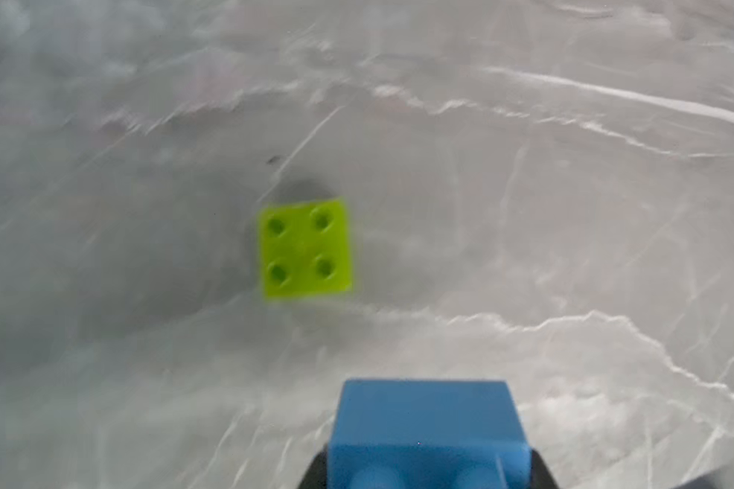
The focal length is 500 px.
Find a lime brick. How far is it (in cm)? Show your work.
Pixel: (304, 248)
Opposite edges: (259, 254), (350, 244)
Size in the image = √((350 - 259)² + (254 - 244)²) = 92 px
Actual size ≈ 3.2 cm
Distance = focal length · actual size / size in the image = 500 · 3.2 / 92 = 17.4 cm
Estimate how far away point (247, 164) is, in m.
0.208
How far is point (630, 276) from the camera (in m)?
0.201
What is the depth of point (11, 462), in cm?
18.4
